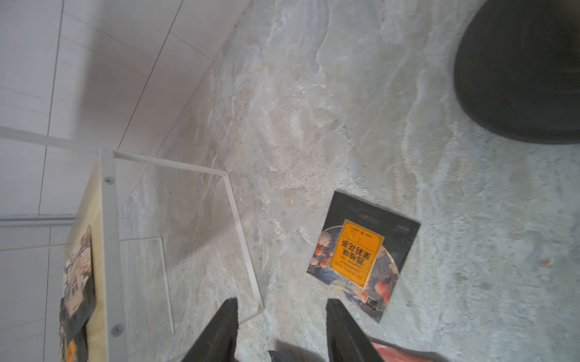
Ignoring sideways offset, the orange tea bag at pixel x=361, y=253 is ahead of the fingertips along the tool axis by 3.4 inches.
Relative to the end effector, the orange tea bag at pixel x=361, y=253 falls on the right.
